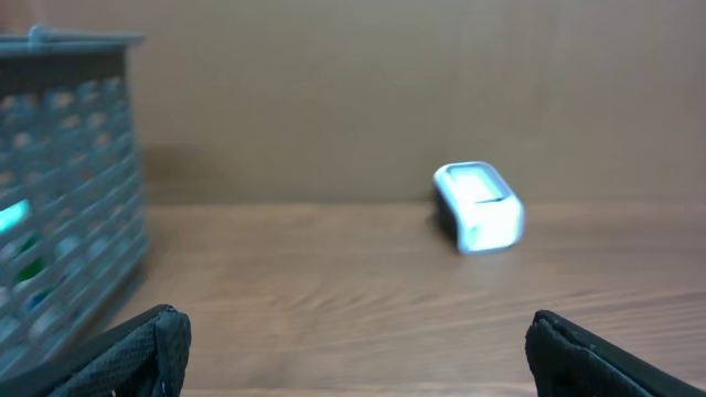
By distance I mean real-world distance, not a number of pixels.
the point at (446,97)–the point at (611,222) distance: 33.9 centimeters
depth at the point at (438,74): 57.0 centimeters
measured distance the point at (596,152) to the point at (198,263): 67.2 centimeters
distance from the point at (445,360) to the point at (204,331): 24.3 centimeters
the point at (198,263) range from camera: 48.2 centimeters
depth to the point at (611,222): 58.1 centimeters
the point at (445,360) range from camera: 33.4 centimeters
